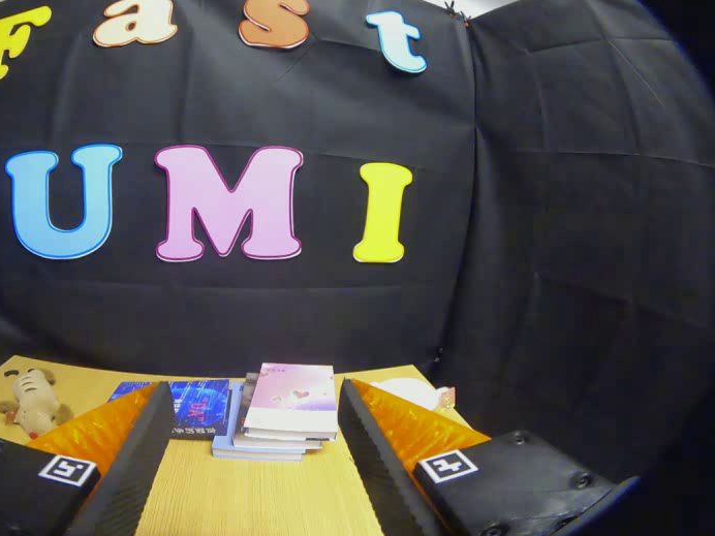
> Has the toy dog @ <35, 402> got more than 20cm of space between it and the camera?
yes
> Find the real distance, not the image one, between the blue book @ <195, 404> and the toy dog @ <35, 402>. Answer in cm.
35.2cm
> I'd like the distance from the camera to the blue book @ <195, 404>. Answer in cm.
54.0cm
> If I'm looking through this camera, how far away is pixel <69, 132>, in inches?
22.0in
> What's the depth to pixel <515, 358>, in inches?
35.3in
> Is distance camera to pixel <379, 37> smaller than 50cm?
no
